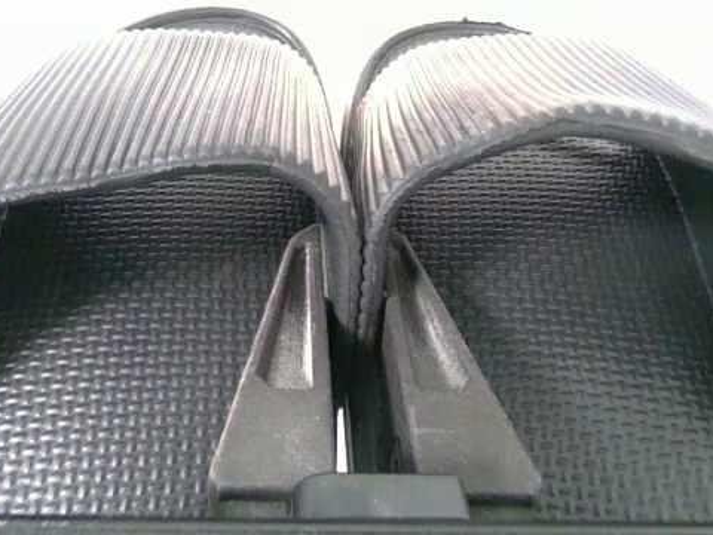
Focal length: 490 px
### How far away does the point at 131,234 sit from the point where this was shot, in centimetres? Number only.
10.8

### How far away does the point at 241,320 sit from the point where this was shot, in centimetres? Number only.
10.2

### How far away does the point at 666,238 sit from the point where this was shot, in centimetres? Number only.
12.5

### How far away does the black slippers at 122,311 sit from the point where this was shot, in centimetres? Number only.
9.9

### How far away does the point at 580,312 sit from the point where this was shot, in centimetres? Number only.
11.6

